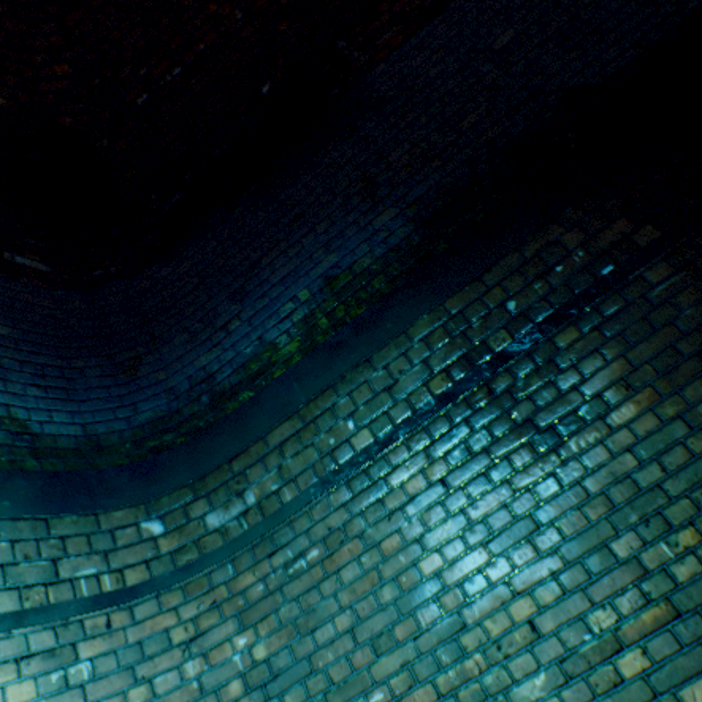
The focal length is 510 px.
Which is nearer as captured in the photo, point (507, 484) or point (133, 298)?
point (507, 484)

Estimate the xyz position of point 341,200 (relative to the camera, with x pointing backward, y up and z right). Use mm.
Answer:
(-3574, 1086, -67)

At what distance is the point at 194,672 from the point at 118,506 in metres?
1.02

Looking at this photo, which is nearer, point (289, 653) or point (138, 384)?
point (289, 653)

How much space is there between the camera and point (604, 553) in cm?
238

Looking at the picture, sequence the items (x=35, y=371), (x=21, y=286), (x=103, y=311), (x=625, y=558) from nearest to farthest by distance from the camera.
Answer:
(x=625, y=558) < (x=35, y=371) < (x=21, y=286) < (x=103, y=311)

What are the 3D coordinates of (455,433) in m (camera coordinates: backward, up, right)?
(-2.81, -0.44, 0.58)

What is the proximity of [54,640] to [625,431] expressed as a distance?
113 inches

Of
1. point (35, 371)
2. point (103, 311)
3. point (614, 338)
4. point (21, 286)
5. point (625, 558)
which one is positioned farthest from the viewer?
point (103, 311)

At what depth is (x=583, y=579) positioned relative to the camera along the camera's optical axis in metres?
2.39

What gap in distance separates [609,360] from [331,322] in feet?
5.42

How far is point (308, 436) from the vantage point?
10.5 feet

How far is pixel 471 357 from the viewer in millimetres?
2887

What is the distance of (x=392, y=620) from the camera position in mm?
2701

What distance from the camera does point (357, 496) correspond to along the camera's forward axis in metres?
2.95

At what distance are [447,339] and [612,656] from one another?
1.66m

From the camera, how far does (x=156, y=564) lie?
3.06 metres

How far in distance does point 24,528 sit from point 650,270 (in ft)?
11.5

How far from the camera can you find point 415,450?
2880mm

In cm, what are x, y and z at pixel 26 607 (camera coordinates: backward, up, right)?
(-246, -118, -151)

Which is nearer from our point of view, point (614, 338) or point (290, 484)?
point (614, 338)

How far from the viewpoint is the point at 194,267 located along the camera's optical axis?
3995 mm

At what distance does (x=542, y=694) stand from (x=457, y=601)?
50 centimetres
